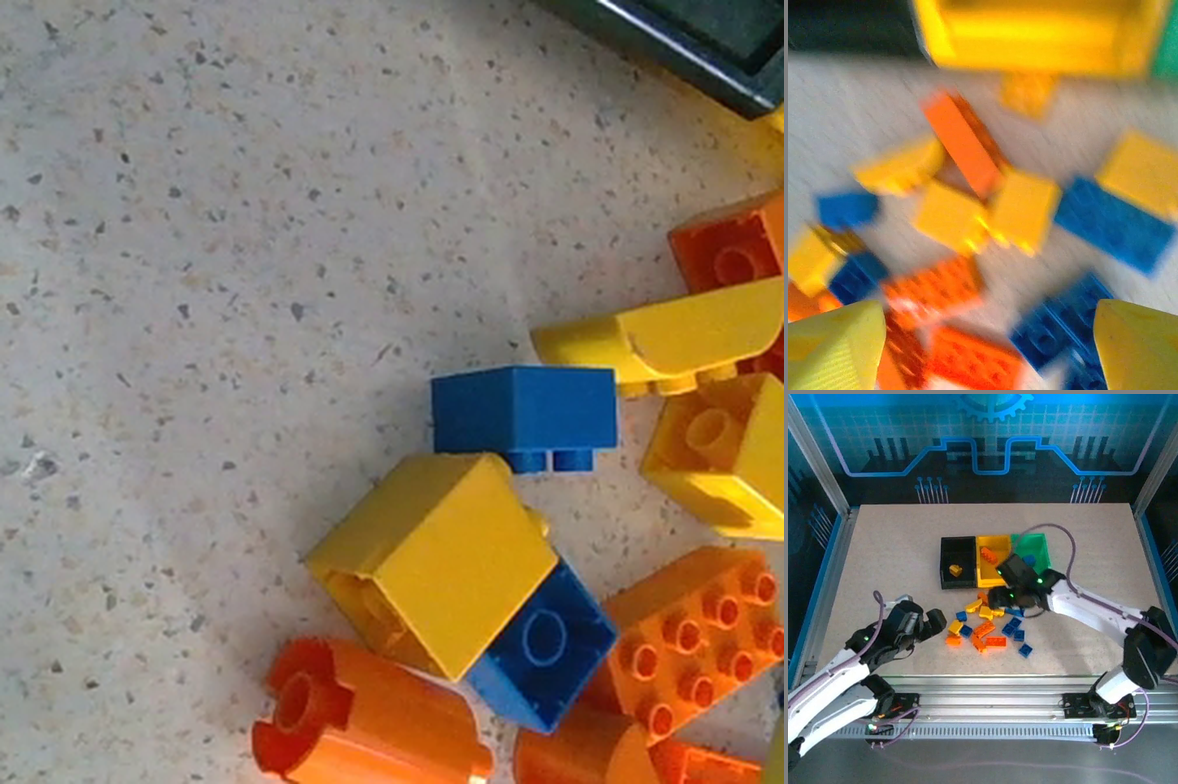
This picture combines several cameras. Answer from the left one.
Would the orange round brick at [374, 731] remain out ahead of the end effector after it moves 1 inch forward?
Yep.
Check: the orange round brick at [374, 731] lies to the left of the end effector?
Nope.
